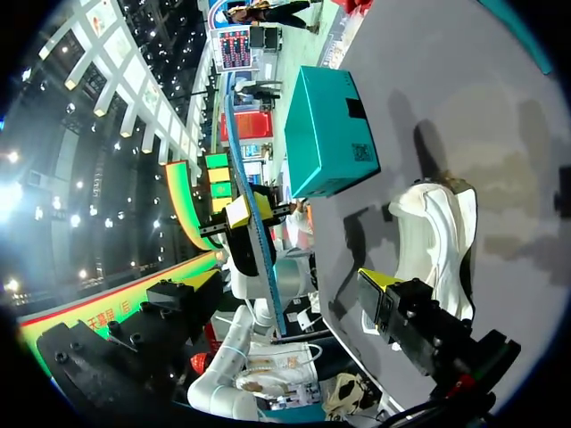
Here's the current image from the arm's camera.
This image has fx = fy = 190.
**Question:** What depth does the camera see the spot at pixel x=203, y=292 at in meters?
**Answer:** 0.08 m

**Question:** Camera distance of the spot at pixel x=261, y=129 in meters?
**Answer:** 7.34 m

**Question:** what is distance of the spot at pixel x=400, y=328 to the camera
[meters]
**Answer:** 0.05 m

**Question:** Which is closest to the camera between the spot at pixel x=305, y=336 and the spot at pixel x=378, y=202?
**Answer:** The spot at pixel x=378, y=202

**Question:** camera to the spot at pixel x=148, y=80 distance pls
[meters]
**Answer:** 4.49 m

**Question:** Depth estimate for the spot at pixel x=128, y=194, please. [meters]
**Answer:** 4.80 m

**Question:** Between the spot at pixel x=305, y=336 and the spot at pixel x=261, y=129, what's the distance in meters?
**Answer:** 7.36 m

